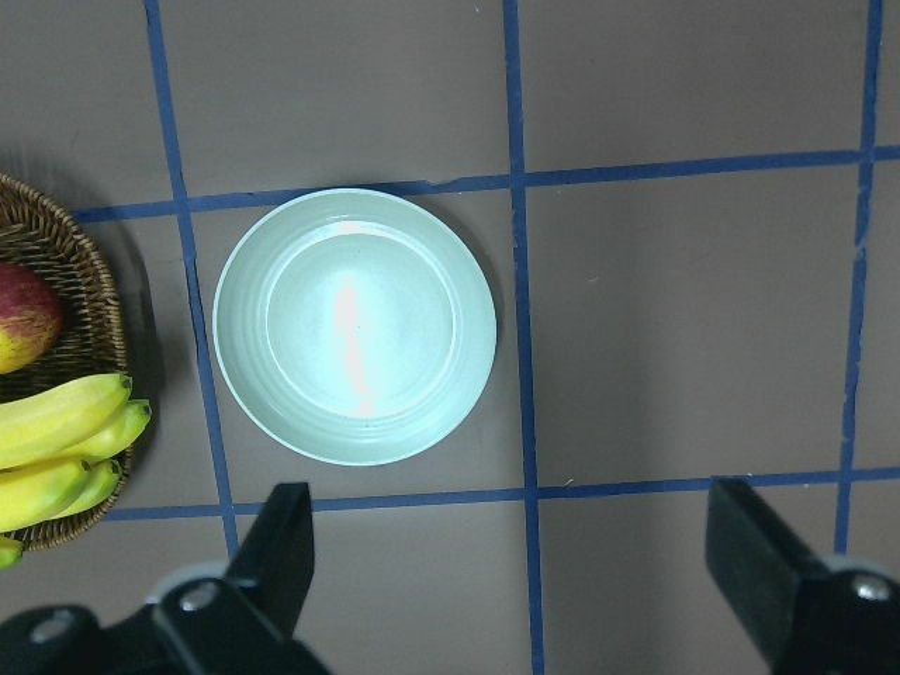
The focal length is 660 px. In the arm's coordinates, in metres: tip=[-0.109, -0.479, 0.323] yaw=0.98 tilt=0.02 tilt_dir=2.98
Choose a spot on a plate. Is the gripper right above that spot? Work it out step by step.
Plate: pixel (355, 322)
Where the gripper would land: (491, 308)
Offset right in the picture ~ -0.098 m
Offset up in the picture ~ -0.012 m
Picture right, in the arm's axes = (cos(yaw), sin(yaw)) = (cos(0.98), sin(0.98)) = (0.557, 0.830)
Picture up, in the arm's axes = (-sin(yaw), cos(yaw)) = (-0.830, 0.557)
Move = offset right * picture right + offset up * picture up = -0.098 * (0.557, 0.830) + (-0.012) * (-0.830, 0.557) = (-0.045, -0.088) m
Target = tip + move = (-0.109, -0.479) + (-0.045, -0.088) = (-0.154, -0.567) m
Distance to move = sqrt((-0.045)**2 + (-0.088)**2) = 0.099 m
Lined up (within 0.02 m)? 0.099 >= 0.02, so no
